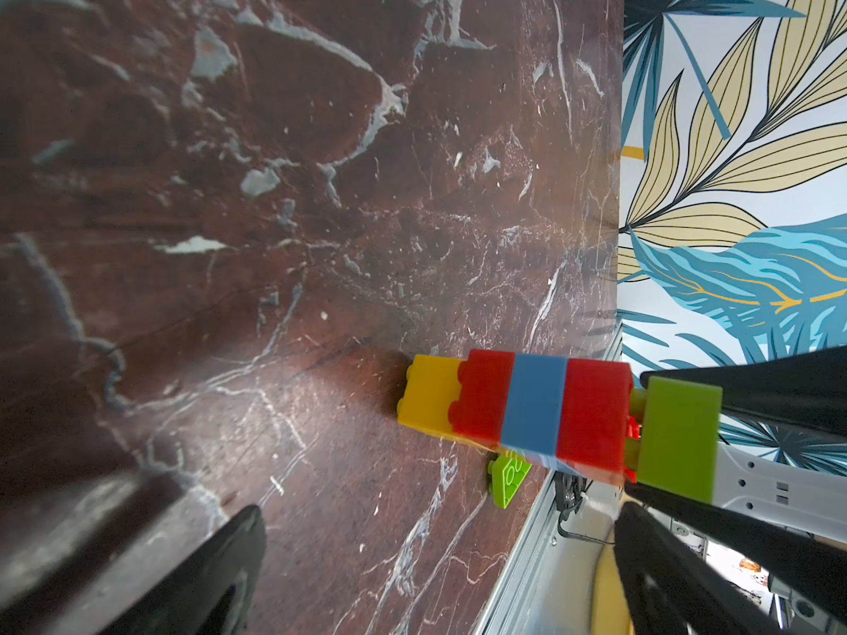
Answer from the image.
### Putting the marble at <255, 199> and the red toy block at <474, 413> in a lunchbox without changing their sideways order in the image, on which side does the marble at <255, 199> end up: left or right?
left

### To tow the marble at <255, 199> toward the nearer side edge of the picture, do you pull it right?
no

